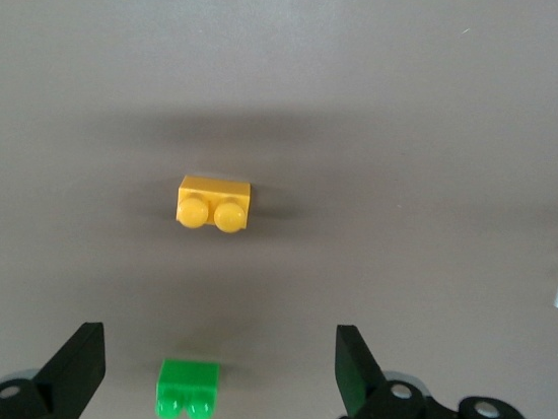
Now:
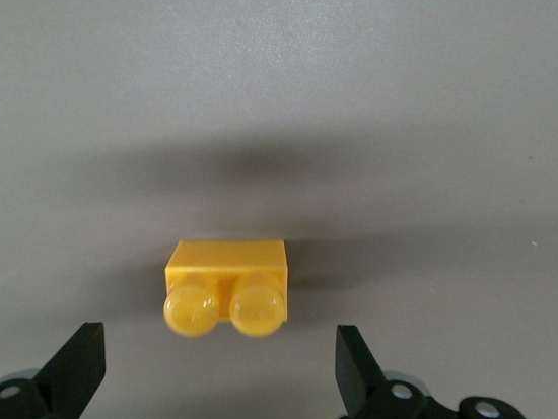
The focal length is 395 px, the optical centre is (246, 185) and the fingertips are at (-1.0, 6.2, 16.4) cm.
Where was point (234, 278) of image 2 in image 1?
[218, 199]
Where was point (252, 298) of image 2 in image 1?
[227, 211]
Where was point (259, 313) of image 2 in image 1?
[230, 220]
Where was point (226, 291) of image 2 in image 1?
[213, 206]
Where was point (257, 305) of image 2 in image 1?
[229, 215]
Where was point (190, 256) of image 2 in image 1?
[192, 184]
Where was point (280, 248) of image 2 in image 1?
[248, 186]
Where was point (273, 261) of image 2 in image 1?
[242, 193]
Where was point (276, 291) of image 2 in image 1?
[241, 208]
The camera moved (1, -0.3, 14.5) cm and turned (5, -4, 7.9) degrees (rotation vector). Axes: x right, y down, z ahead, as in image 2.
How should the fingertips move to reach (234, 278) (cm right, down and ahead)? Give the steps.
In image 1: (218, 199)
Lens distortion: small
Without the rotation = (218, 199) rotated by (-5, 4, -7.9) degrees = (250, 235)
Parallax in y = 235 − 278 = -43 px
Pixels from centre = 235 − 185 = 50 px
Depth = (focal length × move down − pixels from centre × move ahead) ÷ parallax = (395 × (-0.3) − 50 × 14.5) ÷ (-43) = (-118.5 − 725) ÷ (-43) = -843.5 ÷ (-43) = 19.6 cm
Right of the camera = (x − centre x) × depth ÷ focal length = (234 − 246) × 19.6 ÷ 395 = -0.6 cm
Down from the camera = (y − centre y) × depth ÷ focal length = (278 − 185) × 19.6 ÷ 395 = 4.6 cm
Offset = (right, down, depth) − fingertips = (-0.6, 4.6, 19.6) − (-1.0, 6.2, 16.4) = (0.4, -1.6, 3.2) cm
Between the fingers? no
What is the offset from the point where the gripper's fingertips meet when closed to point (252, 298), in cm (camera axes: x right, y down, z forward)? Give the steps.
In image 1: (227, 211)
Lens distortion: small
Without the rotation = (227, 211) rotated by (-5, 4, -7.9) degrees = (261, 246)
Parallax in y = 246 − 298 = -52 px
Pixels from centre = 246 − 185 = 61 px
Depth = (focal length × move down − pixels from centre × move ahead) ÷ parallax = (395 × (-0.3) − 61 × 14.5) ÷ (-52) = (-118.5 − 884.5) ÷ (-52) = -1003 ÷ (-52) = 19.3 cm
Right of the camera = (x − centre x) × depth ÷ focal length = (252 − 246) × 19.3 ÷ 395 = 0.3 cm
Down from the camera = (y − centre y) × depth ÷ focal length = (298 − 185) × 19.3 ÷ 395 = 5.5 cm
Offset = (right, down, depth) − fingertips = (0.3, 5.5, 19.3) − (-1.0, 6.2, 16.4) = (1.3, -0.7, 2.9) cm
Between the fingers? no
